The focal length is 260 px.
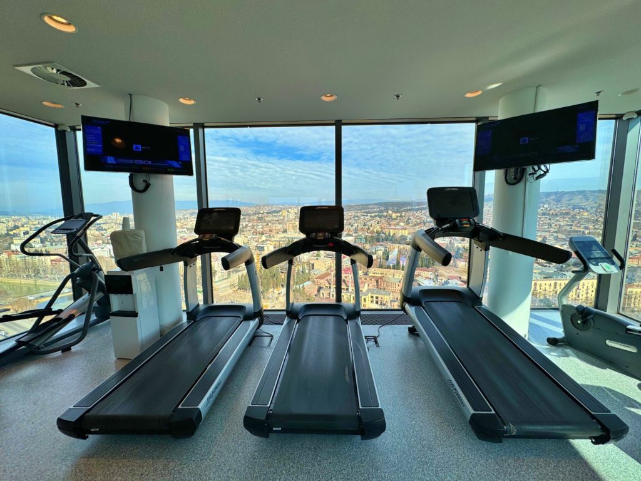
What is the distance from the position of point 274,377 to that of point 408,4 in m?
2.81

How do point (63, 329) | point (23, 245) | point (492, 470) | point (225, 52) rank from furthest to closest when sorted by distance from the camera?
point (63, 329), point (23, 245), point (225, 52), point (492, 470)

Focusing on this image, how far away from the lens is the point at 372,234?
402cm

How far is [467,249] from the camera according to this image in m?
4.00

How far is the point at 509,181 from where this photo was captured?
9.89 feet

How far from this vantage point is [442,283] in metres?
3.96

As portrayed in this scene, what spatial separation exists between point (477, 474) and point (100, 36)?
392cm

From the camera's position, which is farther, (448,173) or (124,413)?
(448,173)

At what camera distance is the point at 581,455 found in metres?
1.73

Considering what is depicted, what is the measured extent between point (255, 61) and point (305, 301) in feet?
9.53

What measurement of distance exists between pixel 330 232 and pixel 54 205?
421 centimetres

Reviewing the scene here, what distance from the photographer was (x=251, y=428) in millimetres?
1692

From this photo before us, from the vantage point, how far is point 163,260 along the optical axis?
2.78 m

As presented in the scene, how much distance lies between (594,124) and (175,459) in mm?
4382

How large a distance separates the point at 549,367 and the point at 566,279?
7.49ft

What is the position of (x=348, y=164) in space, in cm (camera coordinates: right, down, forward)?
(40, -110, 375)

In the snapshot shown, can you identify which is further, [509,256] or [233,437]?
[509,256]

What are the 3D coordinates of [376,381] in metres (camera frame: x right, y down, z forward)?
(0.54, 1.35, 2.48)

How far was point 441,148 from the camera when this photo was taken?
375 cm

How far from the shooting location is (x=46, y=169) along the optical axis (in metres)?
3.75

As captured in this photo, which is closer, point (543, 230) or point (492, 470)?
point (492, 470)

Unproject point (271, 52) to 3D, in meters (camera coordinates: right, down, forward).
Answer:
(-0.39, -1.52, 2.10)

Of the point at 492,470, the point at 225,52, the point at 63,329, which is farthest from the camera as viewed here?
the point at 63,329
